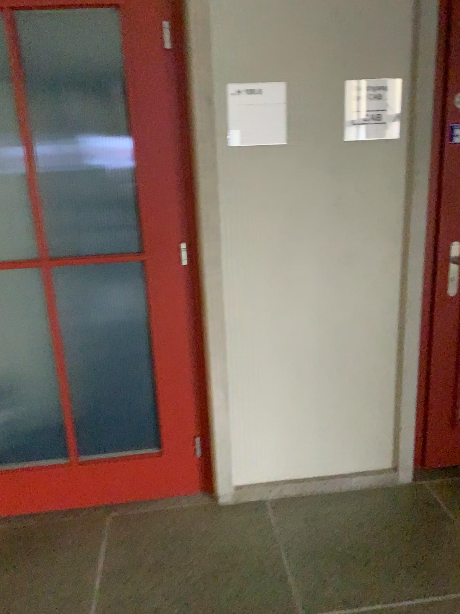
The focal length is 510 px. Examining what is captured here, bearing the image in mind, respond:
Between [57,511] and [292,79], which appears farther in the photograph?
[57,511]

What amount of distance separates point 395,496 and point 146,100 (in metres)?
1.92

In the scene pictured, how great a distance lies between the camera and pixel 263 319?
2.06 m

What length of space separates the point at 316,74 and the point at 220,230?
2.15 feet

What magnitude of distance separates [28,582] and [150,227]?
1.37 meters

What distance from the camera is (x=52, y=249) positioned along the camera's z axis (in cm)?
203

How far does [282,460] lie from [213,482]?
319 millimetres

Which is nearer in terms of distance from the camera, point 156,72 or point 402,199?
point 156,72

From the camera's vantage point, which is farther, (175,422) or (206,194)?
(175,422)

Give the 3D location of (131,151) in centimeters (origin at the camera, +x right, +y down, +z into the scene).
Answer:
(-36, -55, 189)

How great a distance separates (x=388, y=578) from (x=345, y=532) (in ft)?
0.84

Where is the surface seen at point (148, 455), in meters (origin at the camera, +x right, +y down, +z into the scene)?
(-0.35, 0.68, 2.22)

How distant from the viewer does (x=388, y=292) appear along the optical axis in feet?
6.85

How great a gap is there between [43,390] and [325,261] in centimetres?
184

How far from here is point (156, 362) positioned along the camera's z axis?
82.9 inches

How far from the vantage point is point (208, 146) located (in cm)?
183

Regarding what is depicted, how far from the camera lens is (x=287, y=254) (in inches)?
78.7

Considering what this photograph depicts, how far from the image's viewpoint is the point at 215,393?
2.10 m

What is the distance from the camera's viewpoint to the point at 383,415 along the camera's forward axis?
7.34 feet

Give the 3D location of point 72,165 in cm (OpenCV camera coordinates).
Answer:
(-59, -50, 190)

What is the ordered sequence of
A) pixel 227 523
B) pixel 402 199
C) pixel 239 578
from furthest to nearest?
1. pixel 227 523
2. pixel 402 199
3. pixel 239 578

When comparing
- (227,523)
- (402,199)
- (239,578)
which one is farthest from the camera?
(227,523)

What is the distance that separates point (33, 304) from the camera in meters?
2.82
